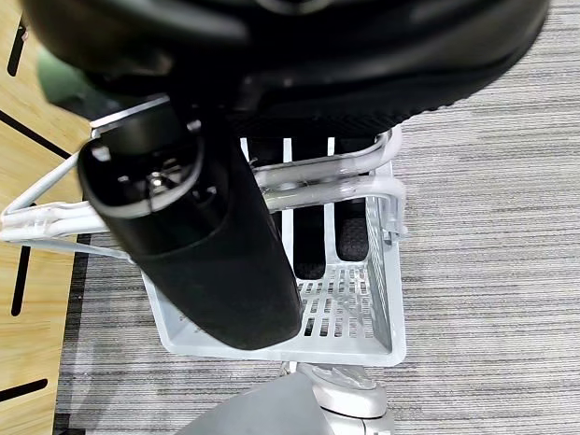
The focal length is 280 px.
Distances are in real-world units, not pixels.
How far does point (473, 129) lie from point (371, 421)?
68.3cm

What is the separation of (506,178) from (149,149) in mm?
781

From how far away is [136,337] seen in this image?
60.8 cm

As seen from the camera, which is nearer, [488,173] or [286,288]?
[286,288]

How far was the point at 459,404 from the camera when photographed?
1.738 ft

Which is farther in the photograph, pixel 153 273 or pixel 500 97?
pixel 500 97

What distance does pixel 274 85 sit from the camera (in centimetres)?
5.0

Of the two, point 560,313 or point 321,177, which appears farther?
point 560,313

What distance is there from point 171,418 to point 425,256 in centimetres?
63.3

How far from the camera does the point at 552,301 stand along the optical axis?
1.843 feet

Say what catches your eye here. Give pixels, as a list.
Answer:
- basket handle (308, 192)

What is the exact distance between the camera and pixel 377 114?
0.205 feet

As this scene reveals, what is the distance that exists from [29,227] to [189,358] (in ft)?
1.662

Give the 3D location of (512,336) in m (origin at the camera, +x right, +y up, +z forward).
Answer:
(0.443, -0.238, 0.552)

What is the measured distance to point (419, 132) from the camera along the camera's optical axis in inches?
27.04

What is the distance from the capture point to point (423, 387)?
542 mm

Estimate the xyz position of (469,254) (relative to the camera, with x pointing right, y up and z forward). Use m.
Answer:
(0.383, -0.079, 0.601)

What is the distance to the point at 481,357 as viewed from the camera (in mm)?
548
